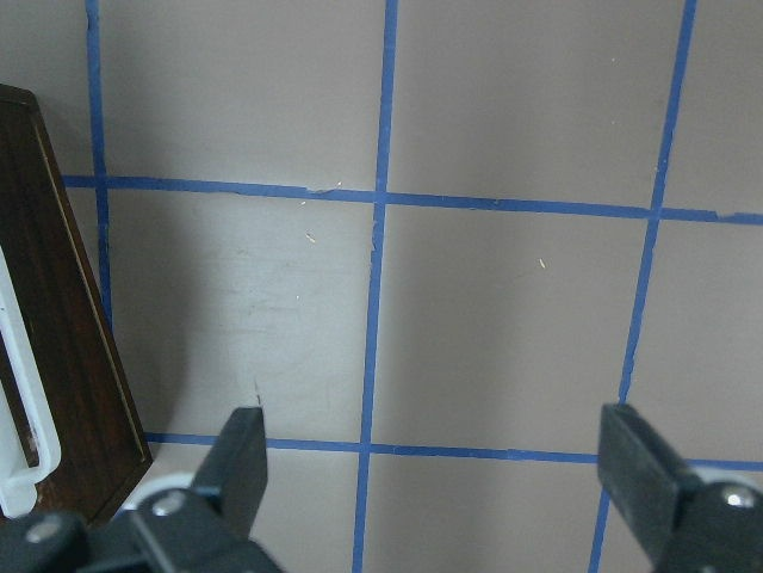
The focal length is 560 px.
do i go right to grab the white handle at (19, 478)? No.
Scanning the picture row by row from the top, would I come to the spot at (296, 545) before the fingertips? No.
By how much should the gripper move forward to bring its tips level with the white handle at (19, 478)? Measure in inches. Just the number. 6.2
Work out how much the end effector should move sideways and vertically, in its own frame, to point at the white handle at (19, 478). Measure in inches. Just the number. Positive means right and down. (-9.7, 4.6)
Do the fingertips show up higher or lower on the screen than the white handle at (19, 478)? Higher.
